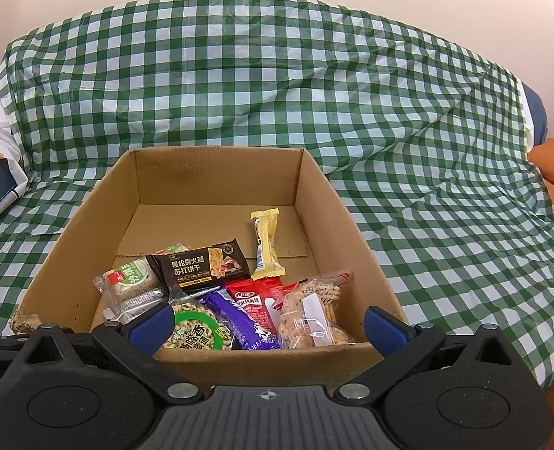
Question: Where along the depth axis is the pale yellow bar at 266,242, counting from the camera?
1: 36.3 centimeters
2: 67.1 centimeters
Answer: 1

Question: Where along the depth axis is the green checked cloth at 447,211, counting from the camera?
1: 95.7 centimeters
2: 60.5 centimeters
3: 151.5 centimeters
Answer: 2

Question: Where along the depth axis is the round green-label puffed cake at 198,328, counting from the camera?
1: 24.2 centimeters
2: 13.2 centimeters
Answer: 1

